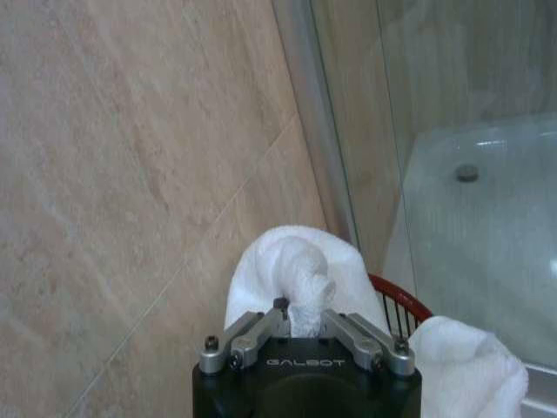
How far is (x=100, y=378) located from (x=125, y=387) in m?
0.022

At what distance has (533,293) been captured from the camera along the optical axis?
0.418 meters

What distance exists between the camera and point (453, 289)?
0.476 m

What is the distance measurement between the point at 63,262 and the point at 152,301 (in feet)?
0.240

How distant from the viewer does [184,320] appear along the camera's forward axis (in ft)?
0.900

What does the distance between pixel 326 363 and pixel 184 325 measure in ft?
0.610

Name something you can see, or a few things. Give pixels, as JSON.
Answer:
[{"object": "towel", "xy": [470, 366]}]

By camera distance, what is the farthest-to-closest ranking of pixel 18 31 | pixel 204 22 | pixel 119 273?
pixel 204 22, pixel 119 273, pixel 18 31

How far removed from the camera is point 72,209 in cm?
19.8

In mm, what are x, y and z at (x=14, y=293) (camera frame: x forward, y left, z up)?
(174, 166, -38)

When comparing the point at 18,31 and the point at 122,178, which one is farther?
the point at 122,178

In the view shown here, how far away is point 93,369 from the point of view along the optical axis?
8.25 inches

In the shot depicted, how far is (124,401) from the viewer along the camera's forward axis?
9.01 inches

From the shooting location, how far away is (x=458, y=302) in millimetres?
484

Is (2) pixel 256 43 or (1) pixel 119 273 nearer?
(1) pixel 119 273

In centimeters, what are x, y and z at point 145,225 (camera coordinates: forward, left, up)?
(24.2, 11.8, -0.8)

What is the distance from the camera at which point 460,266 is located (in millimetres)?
458

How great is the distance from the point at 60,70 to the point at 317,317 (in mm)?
212
